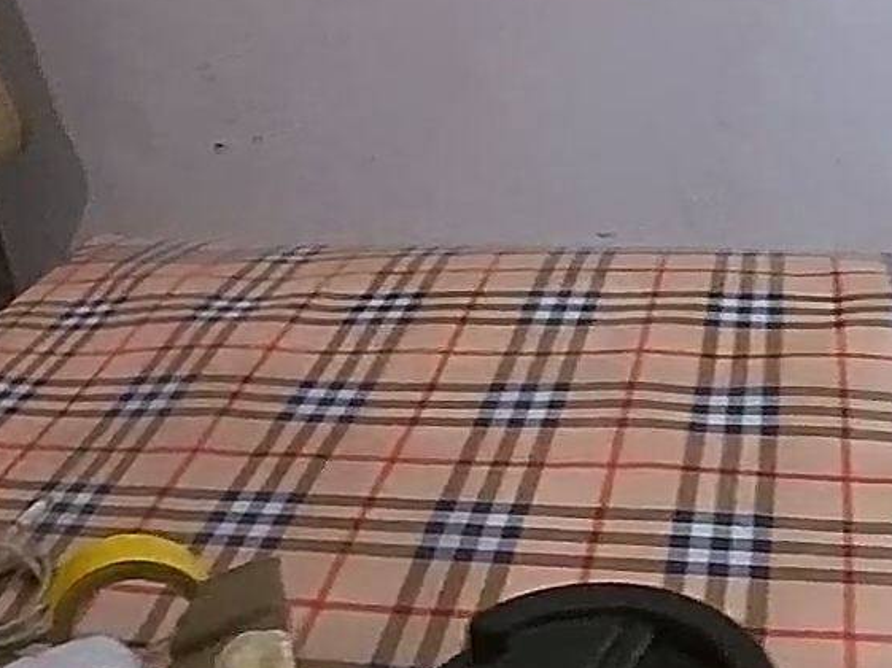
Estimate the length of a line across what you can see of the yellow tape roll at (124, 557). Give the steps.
Real span ≈ 5.5 cm
Opposite edges: (42, 600), (188, 549)
Span in pixels = √((188 − 42)² + (600 − 549)²) = 155 px
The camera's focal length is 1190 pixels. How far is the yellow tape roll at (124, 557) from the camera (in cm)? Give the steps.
Depth = focal length × real span ÷ span in pixels = 1190 × 5.5 ÷ 155 = 42.2 cm
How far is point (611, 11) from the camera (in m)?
1.03
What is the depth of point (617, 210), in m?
1.15
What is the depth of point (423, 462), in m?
0.52
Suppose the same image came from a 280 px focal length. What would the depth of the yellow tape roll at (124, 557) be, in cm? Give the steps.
Depth = focal length × real span ÷ span in pixels = 280 × 5.5 ÷ 155 = 9.9 cm
